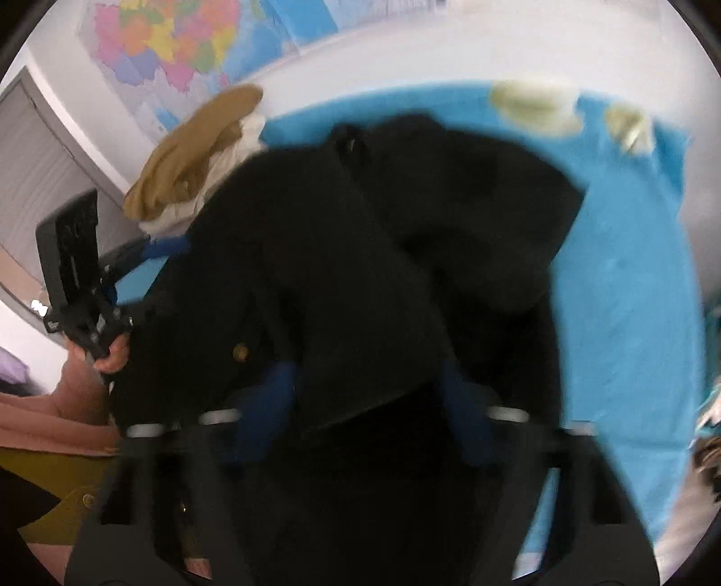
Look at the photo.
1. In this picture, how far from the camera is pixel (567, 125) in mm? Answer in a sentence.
The estimated depth of pixel (567, 125) from the camera is 207 millimetres.
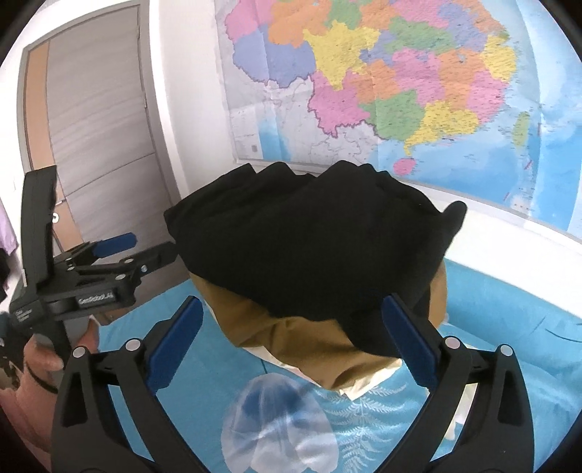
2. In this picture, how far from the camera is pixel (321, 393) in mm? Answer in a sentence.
The estimated depth of pixel (321, 393) from the camera is 211 millimetres.
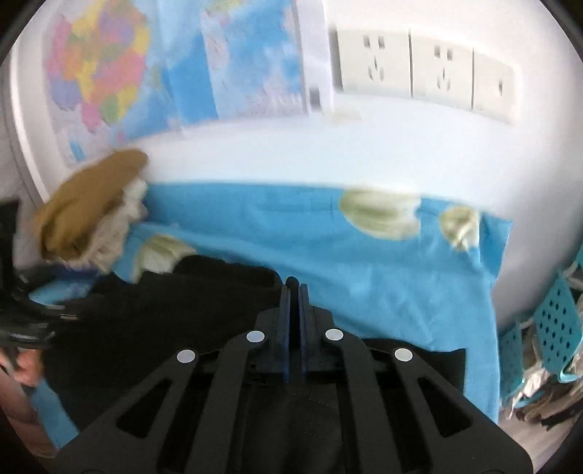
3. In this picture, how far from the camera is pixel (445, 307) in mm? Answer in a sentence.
The estimated depth of pixel (445, 307) from the camera is 191 millimetres.
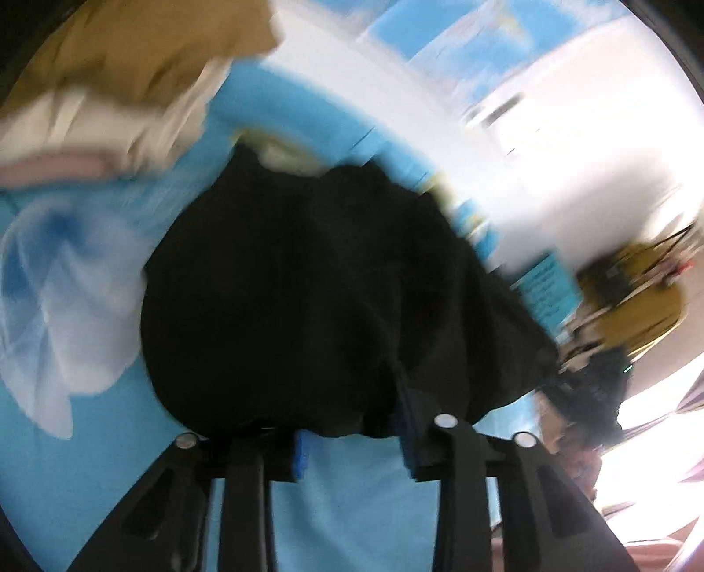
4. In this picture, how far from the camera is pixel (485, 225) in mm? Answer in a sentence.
The estimated depth of pixel (485, 225) from the camera is 576 millimetres.
